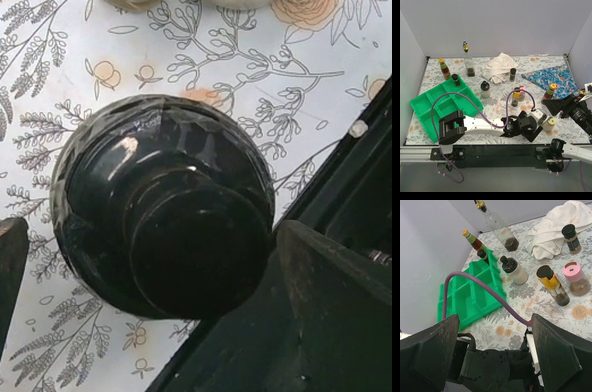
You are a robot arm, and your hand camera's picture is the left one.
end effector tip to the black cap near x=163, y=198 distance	7.3 centimeters
